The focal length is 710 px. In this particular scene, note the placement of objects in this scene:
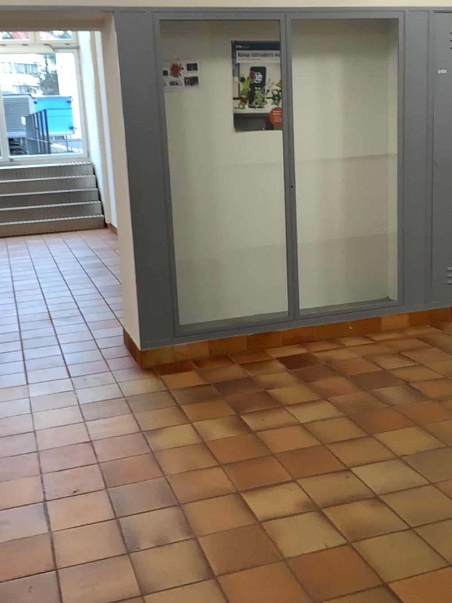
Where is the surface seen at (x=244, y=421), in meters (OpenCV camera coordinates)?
(0.09, 0.61, 3.67)

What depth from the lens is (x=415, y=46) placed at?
15.7 feet

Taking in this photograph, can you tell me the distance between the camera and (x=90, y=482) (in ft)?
10.2

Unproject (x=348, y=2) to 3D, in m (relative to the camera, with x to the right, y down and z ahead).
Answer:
(0.78, -1.91, 4.45)

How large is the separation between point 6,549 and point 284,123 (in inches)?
118

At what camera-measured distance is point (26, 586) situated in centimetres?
246

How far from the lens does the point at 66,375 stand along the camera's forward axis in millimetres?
4436

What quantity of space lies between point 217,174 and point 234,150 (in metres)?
0.20

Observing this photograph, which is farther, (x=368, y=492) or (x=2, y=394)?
(x=2, y=394)

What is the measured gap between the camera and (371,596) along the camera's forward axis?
7.60ft

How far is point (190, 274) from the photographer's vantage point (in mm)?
4942

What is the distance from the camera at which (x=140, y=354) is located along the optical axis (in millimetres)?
4651

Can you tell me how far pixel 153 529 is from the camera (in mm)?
2747

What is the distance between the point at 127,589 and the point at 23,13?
311 centimetres

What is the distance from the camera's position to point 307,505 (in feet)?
9.38

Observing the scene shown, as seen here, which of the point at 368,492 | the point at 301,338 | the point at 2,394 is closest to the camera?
the point at 368,492

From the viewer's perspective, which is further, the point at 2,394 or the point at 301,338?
the point at 301,338

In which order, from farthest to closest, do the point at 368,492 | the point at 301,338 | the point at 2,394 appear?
the point at 301,338
the point at 2,394
the point at 368,492

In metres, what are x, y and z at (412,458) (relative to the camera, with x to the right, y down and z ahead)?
(0.82, 0.69, 3.18)

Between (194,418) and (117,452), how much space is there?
1.64ft

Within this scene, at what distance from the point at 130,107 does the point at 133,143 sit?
0.22m

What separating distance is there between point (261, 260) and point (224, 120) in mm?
1002
